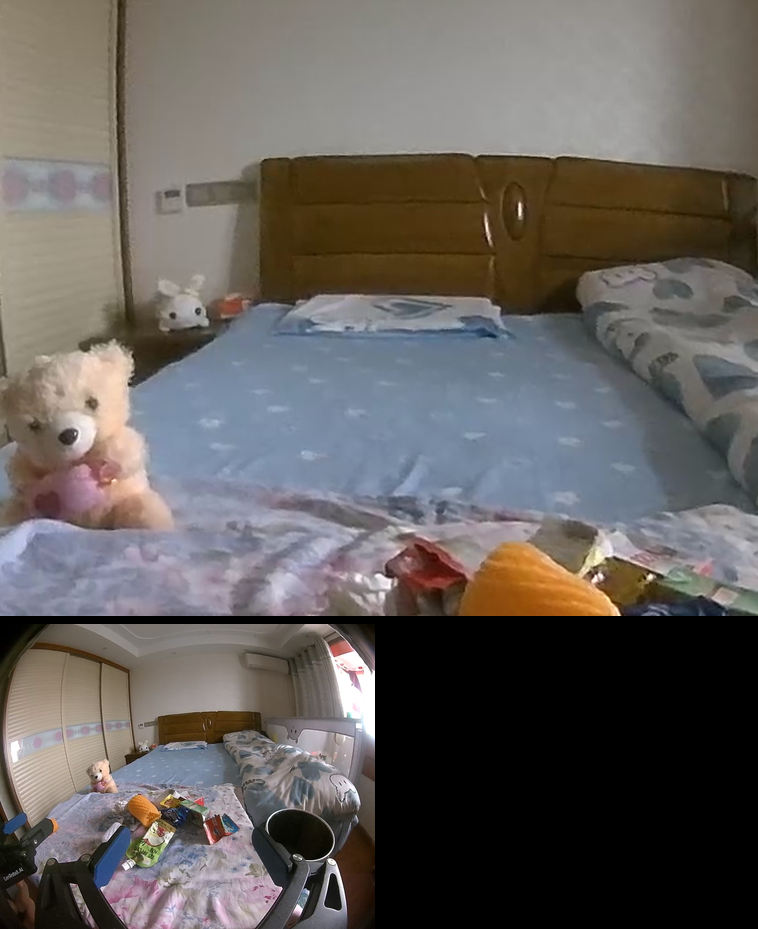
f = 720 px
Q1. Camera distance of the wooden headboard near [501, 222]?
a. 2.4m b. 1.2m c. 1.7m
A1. a

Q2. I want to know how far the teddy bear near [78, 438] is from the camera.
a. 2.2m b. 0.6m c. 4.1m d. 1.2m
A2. b

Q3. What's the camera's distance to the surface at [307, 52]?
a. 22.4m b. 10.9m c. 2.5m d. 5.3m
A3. c

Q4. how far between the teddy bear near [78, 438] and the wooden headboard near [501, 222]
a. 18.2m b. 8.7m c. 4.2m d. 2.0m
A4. d

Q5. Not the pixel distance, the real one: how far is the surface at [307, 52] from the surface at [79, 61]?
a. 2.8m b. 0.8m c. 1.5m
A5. b

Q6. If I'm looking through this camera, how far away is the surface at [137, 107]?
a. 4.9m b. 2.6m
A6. b

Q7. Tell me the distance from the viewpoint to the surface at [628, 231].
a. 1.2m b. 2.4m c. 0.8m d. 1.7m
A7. b

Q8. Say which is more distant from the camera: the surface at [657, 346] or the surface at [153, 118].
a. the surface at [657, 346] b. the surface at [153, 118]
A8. b

